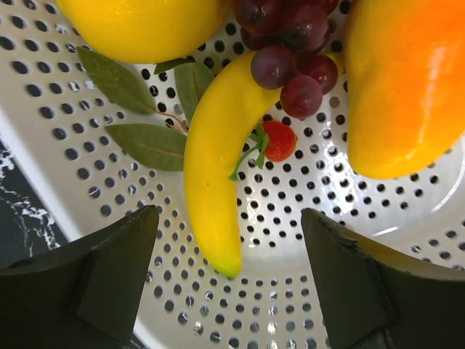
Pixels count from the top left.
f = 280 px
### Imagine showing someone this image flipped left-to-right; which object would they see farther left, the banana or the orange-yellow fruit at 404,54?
the orange-yellow fruit

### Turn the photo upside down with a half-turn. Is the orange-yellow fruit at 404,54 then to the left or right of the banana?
left

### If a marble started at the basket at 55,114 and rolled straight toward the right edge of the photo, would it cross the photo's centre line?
yes

